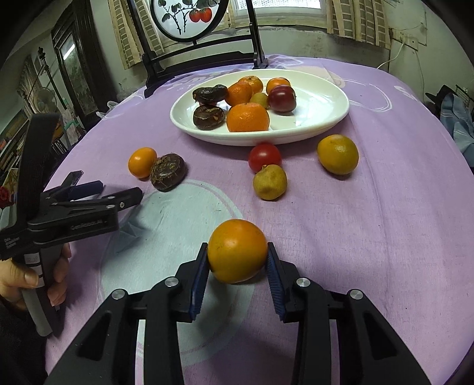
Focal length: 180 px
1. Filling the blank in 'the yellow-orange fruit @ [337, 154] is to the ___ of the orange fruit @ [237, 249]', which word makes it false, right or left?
left
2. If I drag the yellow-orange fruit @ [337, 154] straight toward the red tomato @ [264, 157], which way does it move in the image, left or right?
left
